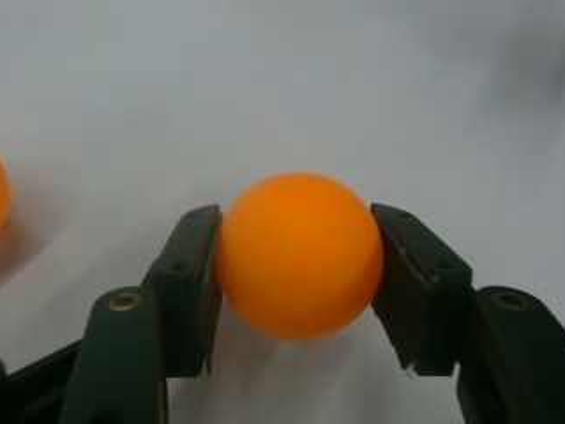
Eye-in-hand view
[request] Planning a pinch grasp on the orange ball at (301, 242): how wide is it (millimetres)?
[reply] 36 mm.
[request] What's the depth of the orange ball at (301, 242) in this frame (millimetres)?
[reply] 75 mm.
